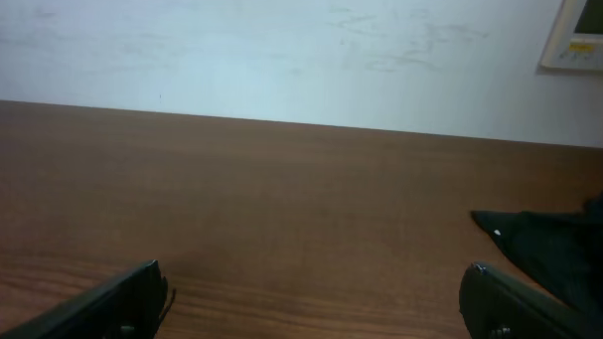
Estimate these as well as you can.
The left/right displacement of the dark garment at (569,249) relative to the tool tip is 27.9 cm to the right.
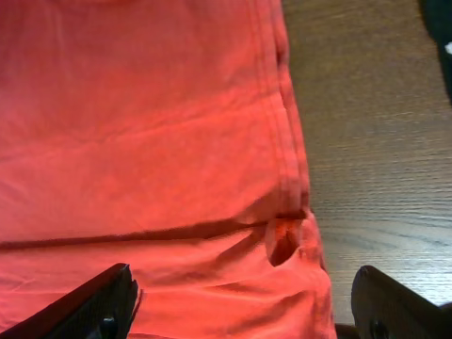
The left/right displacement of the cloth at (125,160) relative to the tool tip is 10.3 cm to the left.
